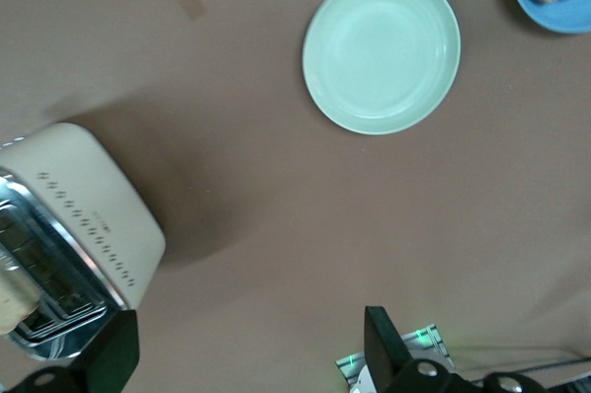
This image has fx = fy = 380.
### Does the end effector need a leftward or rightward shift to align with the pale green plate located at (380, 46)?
Right

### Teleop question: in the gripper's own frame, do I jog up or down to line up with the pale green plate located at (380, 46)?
Up

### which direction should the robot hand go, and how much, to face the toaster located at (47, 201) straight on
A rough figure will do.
23 cm to the left and 1 cm up

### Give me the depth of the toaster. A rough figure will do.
39 cm

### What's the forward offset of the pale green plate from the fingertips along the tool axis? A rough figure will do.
35 cm

